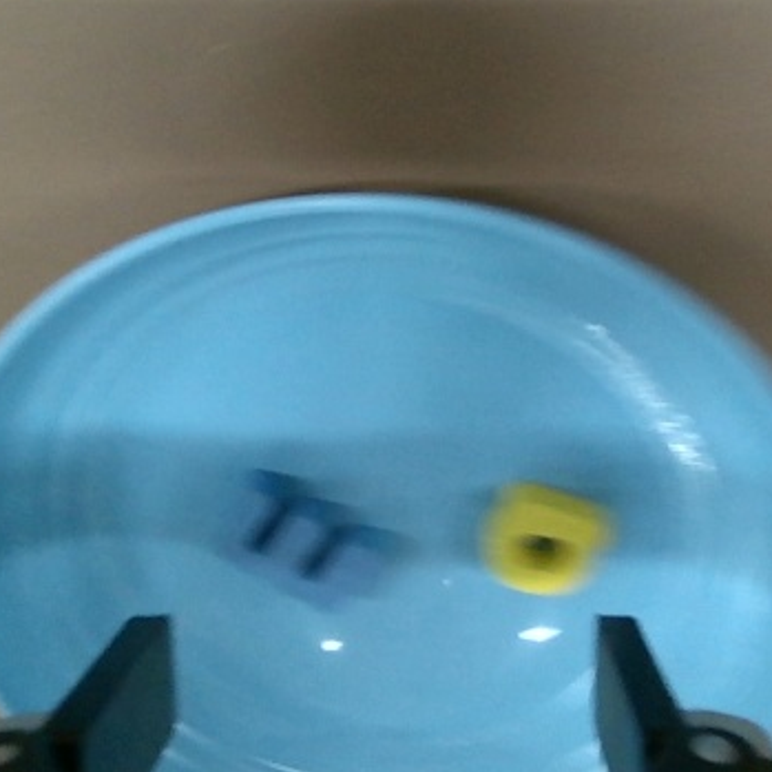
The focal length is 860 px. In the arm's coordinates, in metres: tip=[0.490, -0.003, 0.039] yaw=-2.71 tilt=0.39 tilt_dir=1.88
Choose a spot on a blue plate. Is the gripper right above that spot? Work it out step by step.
Blue plate: at (164, 359)
Spot straight below the gripper: (402, 506)
Error right in the picture ≈ -0.050 m
Error up in the picture ≈ 0.040 m
Picture right, in the arm's axes = (cos(yaw), sin(yaw)) = (cos(-2.71), sin(-2.71)) = (-0.908, -0.418)
Picture up, in the arm's axes = (-sin(yaw), cos(yaw)) = (0.418, -0.908)
Move = error right × picture right + error up × picture up = -0.050 × (-0.908, -0.418) + 0.040 × (0.418, -0.908) = (0.062, -0.015) m
Goal = tip + move = (0.490, -0.003) + (0.062, -0.015) = (0.552, -0.018) m
Distance to move = √(0.062² + (-0.015)²) = 0.064 m
Lined up (within 0.02 m)? 0.064 ≥ 0.02, so no
